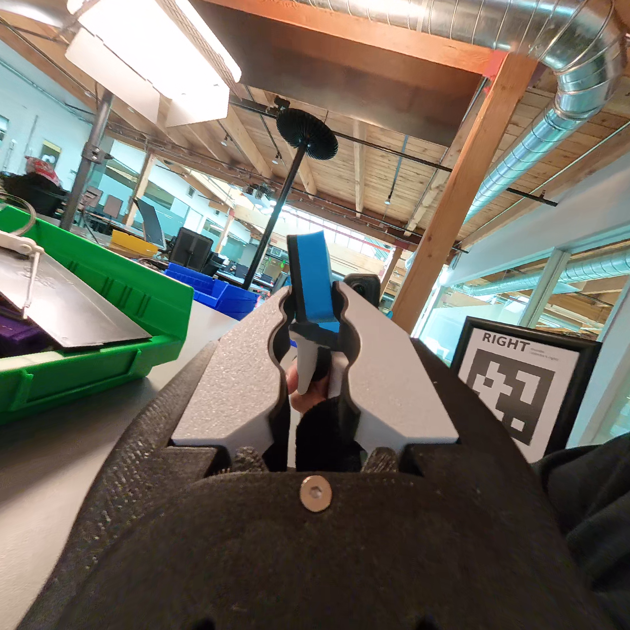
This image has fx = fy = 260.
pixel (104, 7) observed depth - 42.9 cm.
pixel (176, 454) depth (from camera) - 6.1 cm.
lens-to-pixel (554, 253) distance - 260.4 cm.
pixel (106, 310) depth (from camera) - 23.3 cm.
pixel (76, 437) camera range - 17.3 cm.
